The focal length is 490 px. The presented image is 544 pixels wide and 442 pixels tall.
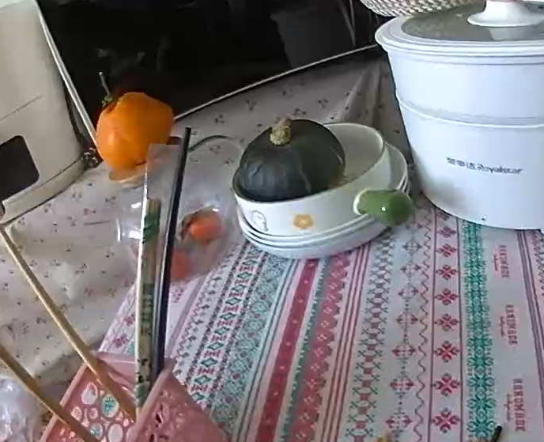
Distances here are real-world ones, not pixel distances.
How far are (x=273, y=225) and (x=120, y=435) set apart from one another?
0.217 metres

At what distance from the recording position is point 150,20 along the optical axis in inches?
20.72

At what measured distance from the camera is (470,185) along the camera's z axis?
384 mm

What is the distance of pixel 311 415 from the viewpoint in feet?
1.029

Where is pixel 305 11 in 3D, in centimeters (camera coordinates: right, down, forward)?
(2.9, -26.2, 56.5)

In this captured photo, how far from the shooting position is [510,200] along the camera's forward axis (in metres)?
0.368

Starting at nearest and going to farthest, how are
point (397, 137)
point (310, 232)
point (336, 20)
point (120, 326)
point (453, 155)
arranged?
point (453, 155), point (310, 232), point (120, 326), point (336, 20), point (397, 137)

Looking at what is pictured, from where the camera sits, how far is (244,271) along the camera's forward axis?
0.476m

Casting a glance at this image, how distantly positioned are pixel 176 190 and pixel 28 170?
18.85 inches

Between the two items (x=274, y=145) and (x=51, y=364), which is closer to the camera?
(x=274, y=145)

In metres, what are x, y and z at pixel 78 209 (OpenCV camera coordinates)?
(-0.267, -0.029, 0.643)

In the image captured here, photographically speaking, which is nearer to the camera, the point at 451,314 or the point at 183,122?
the point at 451,314

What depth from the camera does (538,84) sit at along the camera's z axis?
301 mm

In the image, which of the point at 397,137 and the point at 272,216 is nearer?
the point at 272,216

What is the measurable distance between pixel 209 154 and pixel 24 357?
0.437 meters

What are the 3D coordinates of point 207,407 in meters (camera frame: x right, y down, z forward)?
(-0.052, 0.138, 0.350)

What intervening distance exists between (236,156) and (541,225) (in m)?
0.326

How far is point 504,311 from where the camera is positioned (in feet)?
1.082

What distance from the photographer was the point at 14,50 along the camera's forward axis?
567 mm

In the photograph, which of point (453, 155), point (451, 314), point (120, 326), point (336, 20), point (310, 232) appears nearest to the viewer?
point (451, 314)

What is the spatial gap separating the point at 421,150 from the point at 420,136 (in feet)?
0.046

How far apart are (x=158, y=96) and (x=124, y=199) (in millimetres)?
159

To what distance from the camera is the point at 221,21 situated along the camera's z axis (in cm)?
55.0
